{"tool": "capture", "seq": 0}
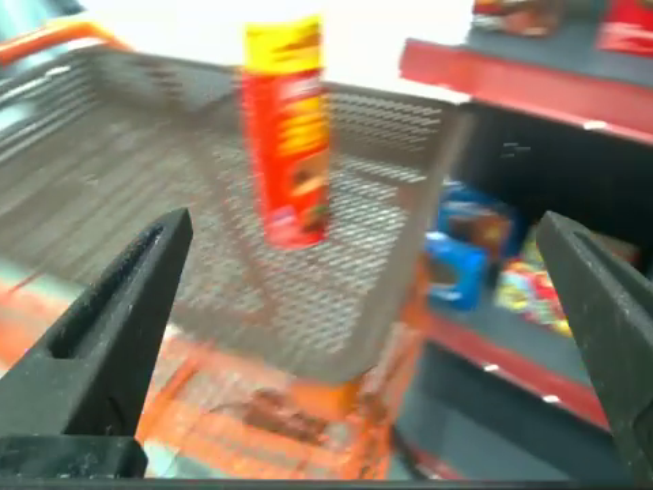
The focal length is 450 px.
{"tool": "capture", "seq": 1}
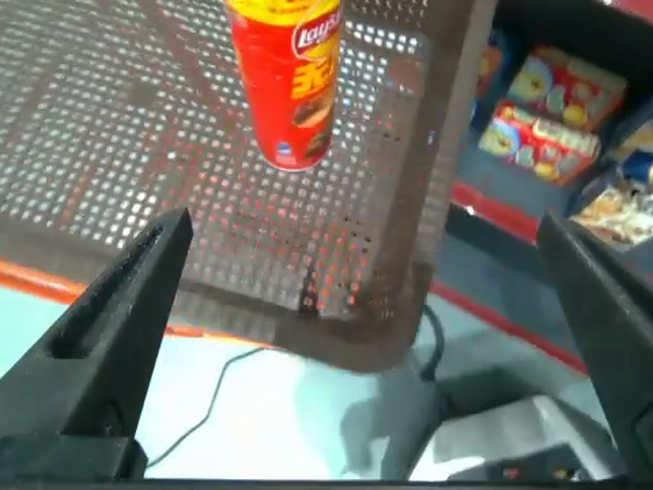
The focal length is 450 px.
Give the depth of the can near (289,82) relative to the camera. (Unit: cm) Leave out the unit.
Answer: 24.7
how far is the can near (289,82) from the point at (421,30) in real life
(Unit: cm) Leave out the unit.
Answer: 19.8
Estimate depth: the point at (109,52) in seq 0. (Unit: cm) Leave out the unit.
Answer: 53.6
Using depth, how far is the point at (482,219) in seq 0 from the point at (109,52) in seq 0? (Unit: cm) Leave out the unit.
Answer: 54.0
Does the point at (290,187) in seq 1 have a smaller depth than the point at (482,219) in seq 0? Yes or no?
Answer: Yes
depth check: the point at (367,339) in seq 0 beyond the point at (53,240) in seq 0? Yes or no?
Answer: No
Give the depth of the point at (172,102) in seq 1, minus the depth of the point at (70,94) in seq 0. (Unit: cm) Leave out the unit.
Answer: -18.0
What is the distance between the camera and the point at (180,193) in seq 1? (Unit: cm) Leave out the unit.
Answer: 36.5
